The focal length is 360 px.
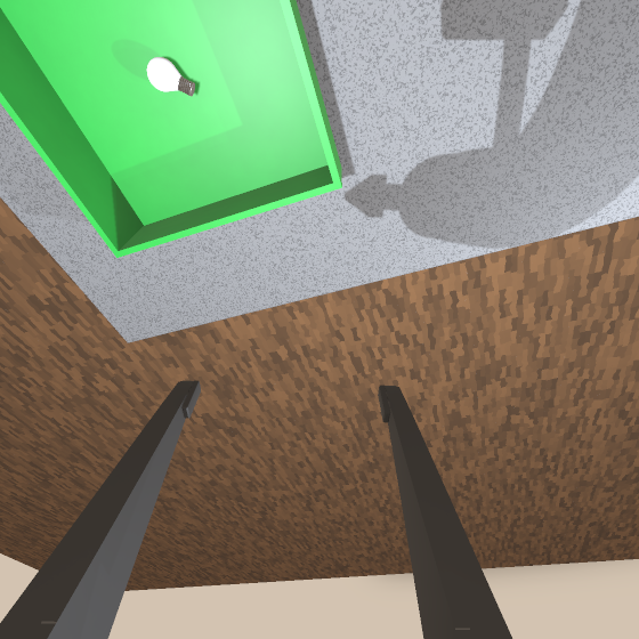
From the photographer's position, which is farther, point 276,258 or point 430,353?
point 430,353

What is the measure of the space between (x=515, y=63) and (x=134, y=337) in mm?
659

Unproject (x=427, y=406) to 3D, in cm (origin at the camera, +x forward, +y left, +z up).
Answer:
(203.7, -61.5, -49.8)

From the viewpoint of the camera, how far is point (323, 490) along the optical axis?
8.838ft

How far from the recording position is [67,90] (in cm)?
39.6

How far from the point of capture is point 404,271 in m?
0.525

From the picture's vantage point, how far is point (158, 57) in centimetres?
35.9

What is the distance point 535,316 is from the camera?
1.613 m

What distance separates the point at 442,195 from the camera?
45.5 centimetres

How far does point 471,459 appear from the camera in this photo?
2.356 metres

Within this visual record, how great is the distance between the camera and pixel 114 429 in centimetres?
230.0

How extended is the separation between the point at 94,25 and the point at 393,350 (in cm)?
160.2

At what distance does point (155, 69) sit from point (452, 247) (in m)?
0.405

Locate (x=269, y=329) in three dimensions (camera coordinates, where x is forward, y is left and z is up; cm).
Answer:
(172.0, 23.9, -4.7)

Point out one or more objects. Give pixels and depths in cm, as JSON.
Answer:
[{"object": "bin", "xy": [168, 139], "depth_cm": 42.3}, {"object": "bulb", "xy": [168, 77], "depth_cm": 36.2}]

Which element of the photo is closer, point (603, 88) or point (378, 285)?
point (603, 88)

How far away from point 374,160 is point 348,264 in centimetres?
14.5
